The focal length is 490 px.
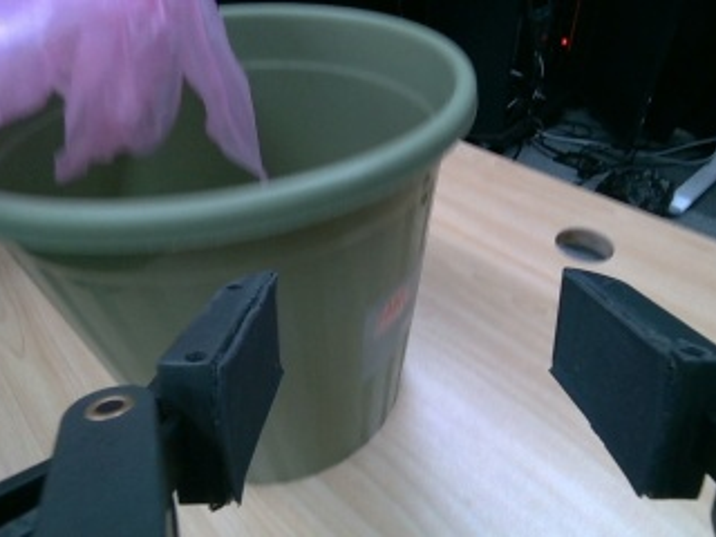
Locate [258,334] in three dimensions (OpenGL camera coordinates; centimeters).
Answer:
(-1.6, -1.1, -8.2)

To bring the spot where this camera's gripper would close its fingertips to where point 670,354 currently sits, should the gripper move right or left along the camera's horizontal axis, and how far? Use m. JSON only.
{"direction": "right", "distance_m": 0.029}

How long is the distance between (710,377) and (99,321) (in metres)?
0.18

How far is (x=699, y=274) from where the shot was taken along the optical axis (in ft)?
1.26

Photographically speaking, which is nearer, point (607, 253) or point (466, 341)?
point (466, 341)

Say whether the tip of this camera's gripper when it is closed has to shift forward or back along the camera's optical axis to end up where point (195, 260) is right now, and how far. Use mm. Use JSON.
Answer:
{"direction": "forward", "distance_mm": 38}

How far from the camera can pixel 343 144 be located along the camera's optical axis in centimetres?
30.6

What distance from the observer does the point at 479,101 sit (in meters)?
1.66

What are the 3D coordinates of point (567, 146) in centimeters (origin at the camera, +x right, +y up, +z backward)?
(80.7, 47.0, -183.8)

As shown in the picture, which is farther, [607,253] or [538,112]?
[538,112]

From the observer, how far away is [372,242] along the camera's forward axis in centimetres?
17.2

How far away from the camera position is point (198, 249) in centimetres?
14.6

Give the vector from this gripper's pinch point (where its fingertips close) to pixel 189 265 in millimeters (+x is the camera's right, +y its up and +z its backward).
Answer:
(-65, 8, -39)

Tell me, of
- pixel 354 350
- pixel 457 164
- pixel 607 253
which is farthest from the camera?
pixel 457 164

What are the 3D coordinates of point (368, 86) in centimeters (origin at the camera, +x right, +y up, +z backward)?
(0.6, 10.4, -27.7)

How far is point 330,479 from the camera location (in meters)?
0.27

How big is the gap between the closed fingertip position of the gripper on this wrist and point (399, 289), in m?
0.10

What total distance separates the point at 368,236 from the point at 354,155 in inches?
5.92

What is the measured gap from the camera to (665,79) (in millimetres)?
1573

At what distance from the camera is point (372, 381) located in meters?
0.24

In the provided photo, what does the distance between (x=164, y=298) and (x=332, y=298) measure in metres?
0.06

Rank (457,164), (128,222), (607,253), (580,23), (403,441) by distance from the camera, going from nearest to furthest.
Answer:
(128,222), (403,441), (607,253), (457,164), (580,23)

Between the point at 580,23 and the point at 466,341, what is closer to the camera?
the point at 466,341

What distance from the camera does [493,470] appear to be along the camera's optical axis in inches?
10.68

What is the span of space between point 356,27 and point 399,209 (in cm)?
14.8

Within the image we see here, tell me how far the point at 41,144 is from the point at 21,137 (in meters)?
0.01
